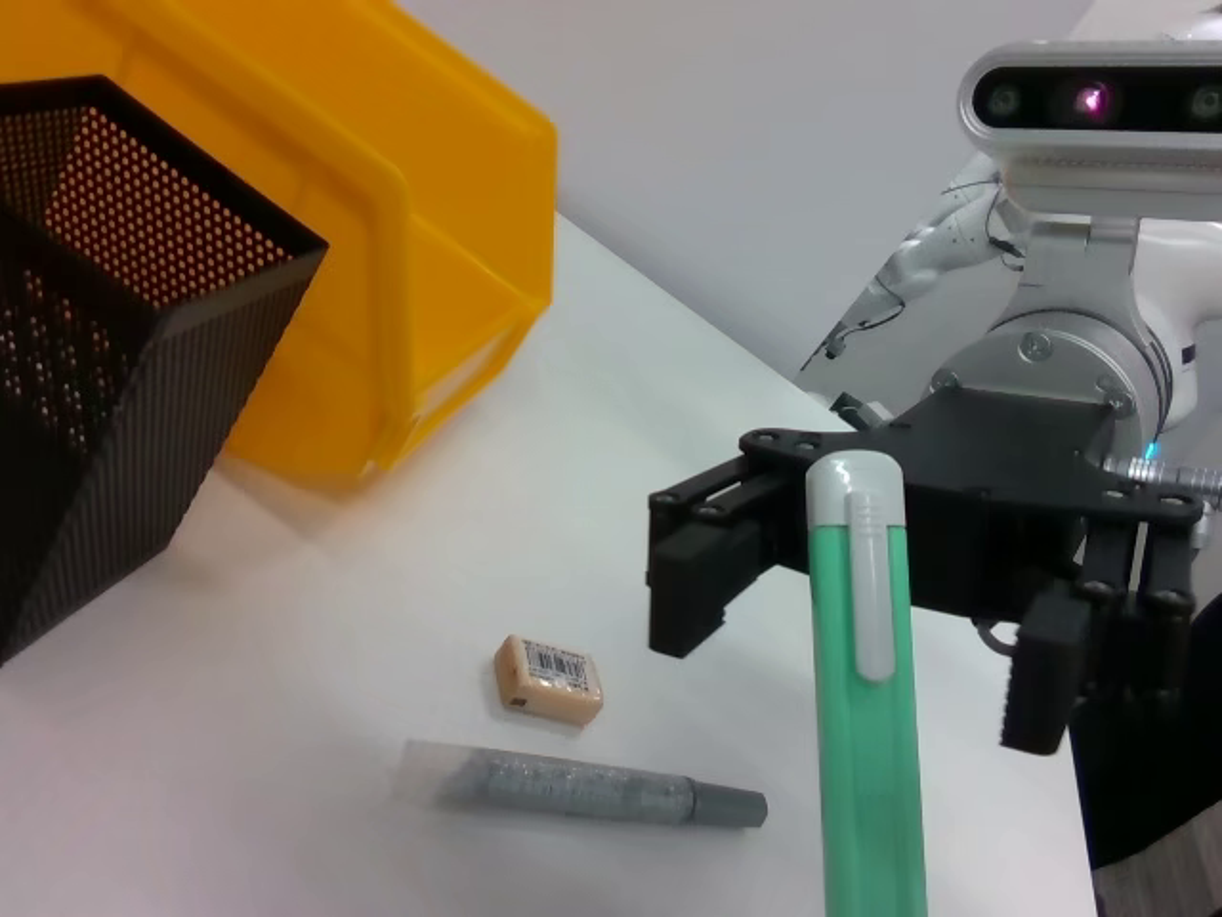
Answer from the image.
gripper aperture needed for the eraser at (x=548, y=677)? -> 1 in.
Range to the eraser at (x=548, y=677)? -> 14 in.
